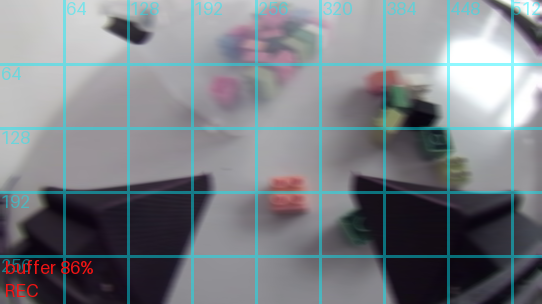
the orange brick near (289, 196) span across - 3.2 centimeters.
